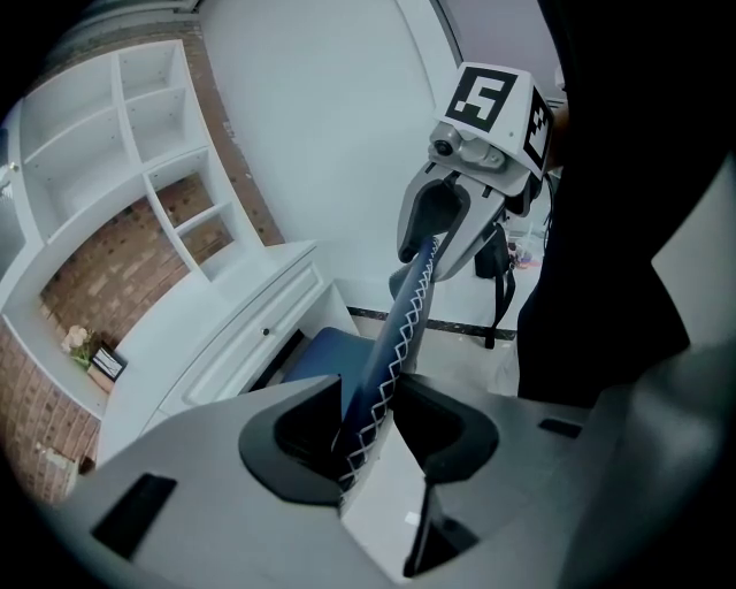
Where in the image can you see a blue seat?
[322, 352]

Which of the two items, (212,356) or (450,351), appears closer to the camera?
(212,356)

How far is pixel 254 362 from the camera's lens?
1.296ft

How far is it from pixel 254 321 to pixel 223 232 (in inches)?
29.79

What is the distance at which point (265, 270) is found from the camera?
47.3 cm

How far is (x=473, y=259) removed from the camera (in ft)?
2.157

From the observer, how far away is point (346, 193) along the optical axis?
0.722 metres

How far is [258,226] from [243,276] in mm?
662

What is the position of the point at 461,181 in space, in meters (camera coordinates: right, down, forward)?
(0.086, -0.100, 0.127)

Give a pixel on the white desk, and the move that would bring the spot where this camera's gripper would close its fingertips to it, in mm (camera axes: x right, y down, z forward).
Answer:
(219, 322), offset (-342, 15, 214)

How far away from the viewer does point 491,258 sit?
0.633 m

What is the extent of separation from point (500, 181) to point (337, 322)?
0.811m

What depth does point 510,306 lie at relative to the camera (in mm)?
697

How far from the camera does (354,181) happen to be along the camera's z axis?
26.04 inches

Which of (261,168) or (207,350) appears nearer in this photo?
(207,350)

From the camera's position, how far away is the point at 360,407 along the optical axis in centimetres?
9.5

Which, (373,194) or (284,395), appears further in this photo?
(373,194)

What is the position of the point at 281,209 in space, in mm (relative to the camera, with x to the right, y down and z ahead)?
(-529, -524, 968)

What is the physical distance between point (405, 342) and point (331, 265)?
3.376ft
